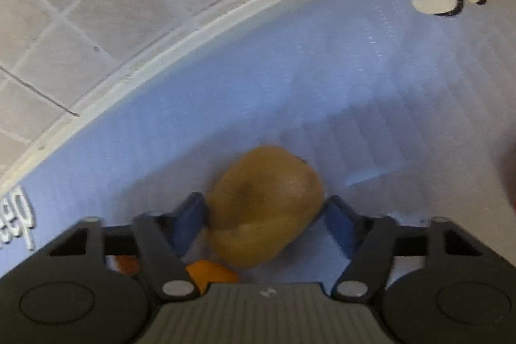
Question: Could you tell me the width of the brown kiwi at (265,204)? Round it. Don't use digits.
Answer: Six centimetres

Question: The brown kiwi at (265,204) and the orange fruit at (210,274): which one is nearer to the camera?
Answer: The brown kiwi

